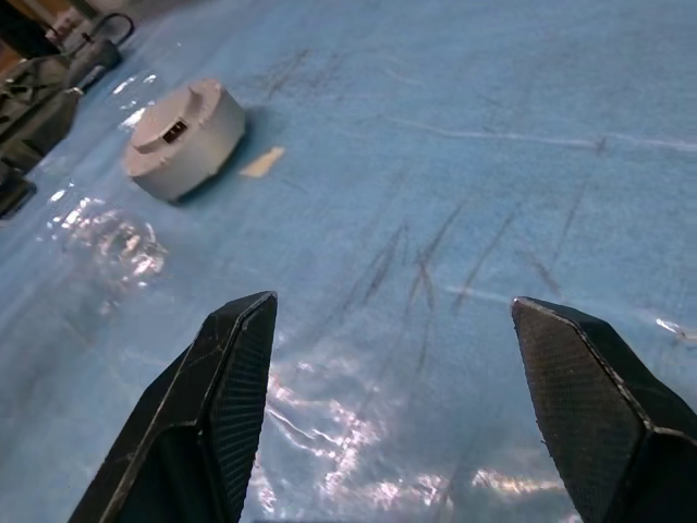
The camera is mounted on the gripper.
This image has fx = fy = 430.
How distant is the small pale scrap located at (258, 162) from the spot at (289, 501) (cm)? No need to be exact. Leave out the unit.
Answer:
20
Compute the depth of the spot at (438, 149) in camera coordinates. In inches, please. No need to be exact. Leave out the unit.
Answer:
8
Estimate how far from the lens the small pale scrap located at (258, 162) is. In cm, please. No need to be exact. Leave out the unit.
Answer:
27
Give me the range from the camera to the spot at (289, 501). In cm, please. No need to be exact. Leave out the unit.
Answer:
14
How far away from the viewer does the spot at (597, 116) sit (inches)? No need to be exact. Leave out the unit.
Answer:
7
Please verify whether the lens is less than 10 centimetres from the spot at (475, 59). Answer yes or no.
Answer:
No
